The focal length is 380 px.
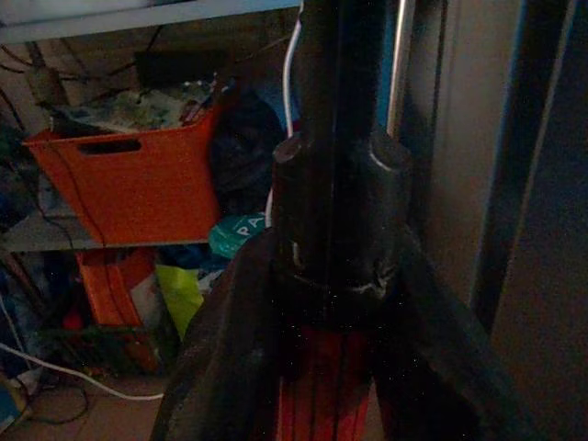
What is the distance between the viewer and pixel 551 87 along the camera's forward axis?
264mm

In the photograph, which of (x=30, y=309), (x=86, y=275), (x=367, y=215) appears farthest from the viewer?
(x=30, y=309)

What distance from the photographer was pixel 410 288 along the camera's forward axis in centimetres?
6.4

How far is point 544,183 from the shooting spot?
12.03 inches

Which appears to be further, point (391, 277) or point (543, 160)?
point (543, 160)

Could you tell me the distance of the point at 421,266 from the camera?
6.8 cm

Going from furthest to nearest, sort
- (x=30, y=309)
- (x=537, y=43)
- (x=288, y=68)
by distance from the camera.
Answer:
(x=30, y=309) → (x=288, y=68) → (x=537, y=43)

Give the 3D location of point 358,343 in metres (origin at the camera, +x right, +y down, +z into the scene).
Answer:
(0.012, 0.024, 0.069)

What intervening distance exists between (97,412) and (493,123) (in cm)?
100.1

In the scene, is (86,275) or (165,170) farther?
(86,275)

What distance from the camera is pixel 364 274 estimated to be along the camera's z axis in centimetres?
6.2

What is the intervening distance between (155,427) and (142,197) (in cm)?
58.1

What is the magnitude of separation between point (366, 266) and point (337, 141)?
0.021 meters

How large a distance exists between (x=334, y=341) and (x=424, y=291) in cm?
1.9

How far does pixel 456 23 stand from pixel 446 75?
0.064 m

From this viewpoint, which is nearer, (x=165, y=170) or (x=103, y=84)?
(x=165, y=170)

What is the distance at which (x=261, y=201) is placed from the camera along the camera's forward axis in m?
0.613

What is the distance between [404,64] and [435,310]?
49.1 centimetres

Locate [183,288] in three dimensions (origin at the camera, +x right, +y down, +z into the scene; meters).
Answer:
(-0.230, 0.142, 0.736)

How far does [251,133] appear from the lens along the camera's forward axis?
591mm

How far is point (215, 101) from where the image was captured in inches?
24.27

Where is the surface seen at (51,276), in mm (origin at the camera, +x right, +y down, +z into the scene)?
(-588, 138, 868)

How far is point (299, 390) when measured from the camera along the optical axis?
7.8 centimetres
